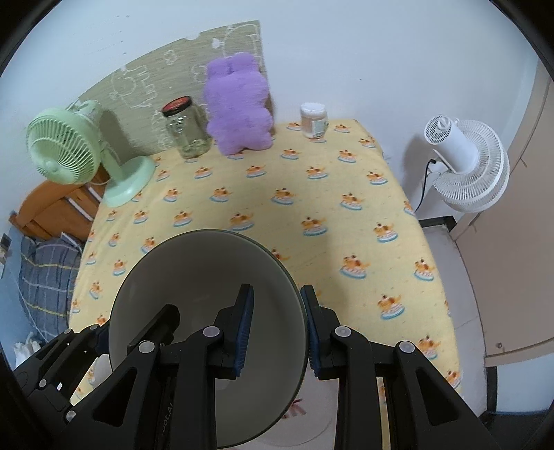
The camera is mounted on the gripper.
the point at 228,85 depth estimate - 33 cm
depth reading for the point at 288,142 - 44 cm
spatial distance the point at 399,168 to the point at 228,85 - 62 cm
